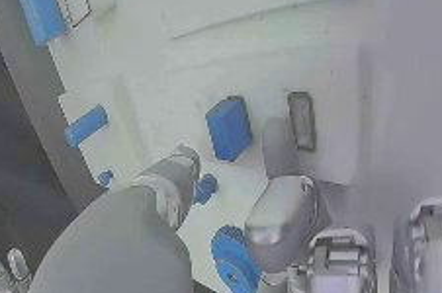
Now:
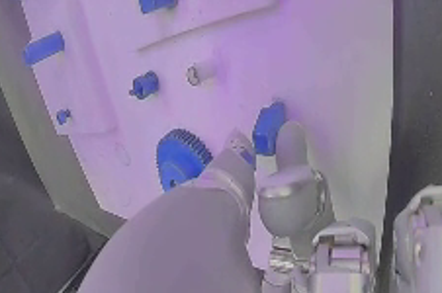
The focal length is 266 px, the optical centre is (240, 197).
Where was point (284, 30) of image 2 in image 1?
[360, 196]
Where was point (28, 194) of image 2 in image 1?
[49, 198]
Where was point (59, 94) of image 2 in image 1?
[101, 159]
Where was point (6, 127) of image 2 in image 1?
[26, 134]
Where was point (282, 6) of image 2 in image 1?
[363, 179]
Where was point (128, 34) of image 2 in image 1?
[186, 138]
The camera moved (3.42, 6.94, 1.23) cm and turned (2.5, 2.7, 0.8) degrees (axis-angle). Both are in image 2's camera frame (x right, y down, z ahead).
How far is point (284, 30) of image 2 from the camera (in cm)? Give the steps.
In image 1: (360, 196)
Lens distortion: too large to triangulate
Estimated depth ≈ 11.9 cm
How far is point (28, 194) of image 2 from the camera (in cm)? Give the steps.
In image 1: (49, 198)
Lens distortion: too large to triangulate
Estimated depth ≈ 93.5 cm
